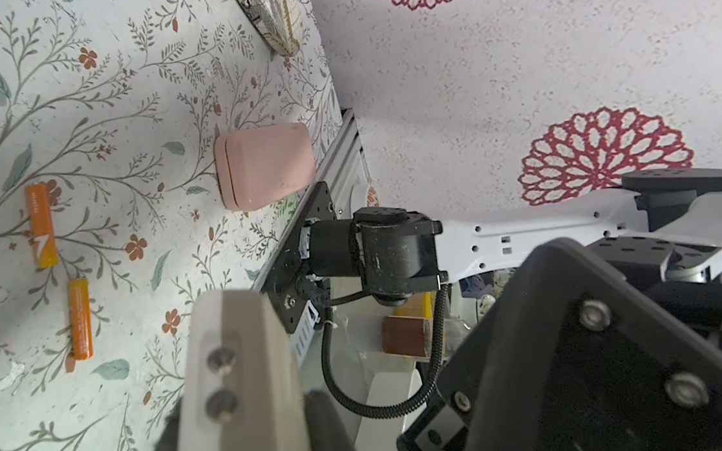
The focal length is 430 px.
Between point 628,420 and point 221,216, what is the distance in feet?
1.022

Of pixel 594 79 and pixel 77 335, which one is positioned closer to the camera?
pixel 77 335

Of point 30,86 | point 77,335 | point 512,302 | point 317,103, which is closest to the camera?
point 512,302

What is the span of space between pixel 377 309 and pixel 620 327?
0.694m

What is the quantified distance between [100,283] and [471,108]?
0.625 metres

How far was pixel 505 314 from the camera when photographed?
0.432ft

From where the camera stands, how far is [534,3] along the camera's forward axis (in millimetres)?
637

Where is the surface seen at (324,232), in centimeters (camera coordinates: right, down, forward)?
(-4.6, 0.7, 50.4)

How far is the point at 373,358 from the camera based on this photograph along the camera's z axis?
0.762 metres

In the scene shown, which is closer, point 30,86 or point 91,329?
point 30,86

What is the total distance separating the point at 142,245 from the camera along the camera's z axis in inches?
11.15

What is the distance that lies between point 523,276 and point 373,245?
1.081 ft

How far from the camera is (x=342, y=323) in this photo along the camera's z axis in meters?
0.635

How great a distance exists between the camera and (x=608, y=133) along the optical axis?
72.4 cm

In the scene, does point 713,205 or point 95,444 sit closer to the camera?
point 95,444

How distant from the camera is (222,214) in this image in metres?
0.375

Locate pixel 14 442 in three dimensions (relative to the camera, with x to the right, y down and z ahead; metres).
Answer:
(-0.174, 0.104, 0.198)

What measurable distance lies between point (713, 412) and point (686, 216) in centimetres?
31.9

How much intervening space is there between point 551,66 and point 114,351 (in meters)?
0.664

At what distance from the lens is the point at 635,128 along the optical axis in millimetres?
713

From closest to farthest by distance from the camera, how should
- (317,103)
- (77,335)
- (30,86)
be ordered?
(30,86)
(77,335)
(317,103)

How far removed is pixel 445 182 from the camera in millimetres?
820

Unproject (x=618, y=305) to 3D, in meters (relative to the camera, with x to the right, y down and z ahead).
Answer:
(0.063, 0.018, 0.134)
